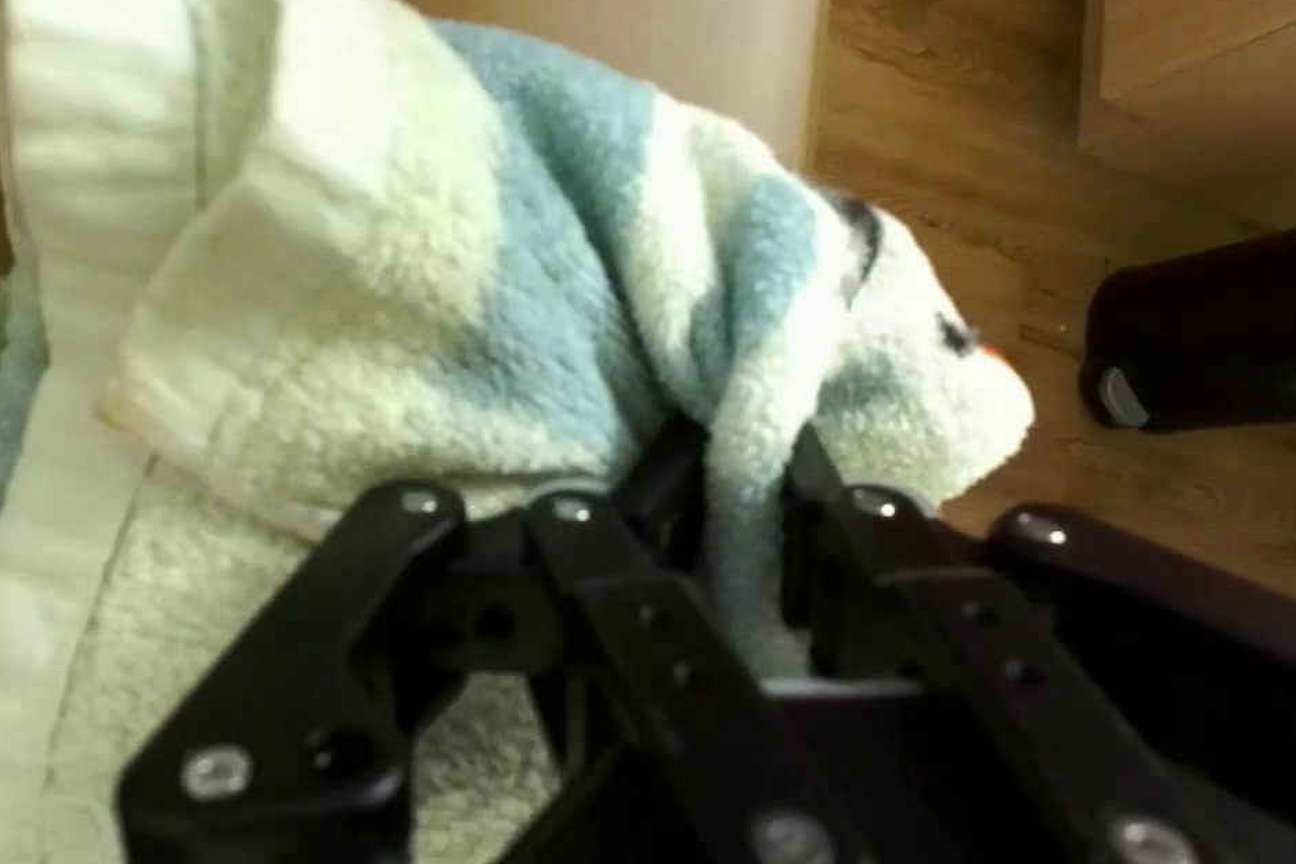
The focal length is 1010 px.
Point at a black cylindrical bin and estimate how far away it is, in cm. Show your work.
Location: (1251, 333)
Opposite edges: (1249, 241), (1261, 421)
Apparent size = √((1261 - 1249)² + (421 - 241)²) = 180 px
Physical size ≈ 19.0 cm
Depth = focal length · physical size / apparent size = 1010 · 19.0 / 180 = 106.6 cm
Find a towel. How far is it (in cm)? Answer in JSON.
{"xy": [408, 253], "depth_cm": 13.8}
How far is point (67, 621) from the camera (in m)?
0.133
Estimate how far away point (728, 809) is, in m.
0.074
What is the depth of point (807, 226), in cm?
14.8
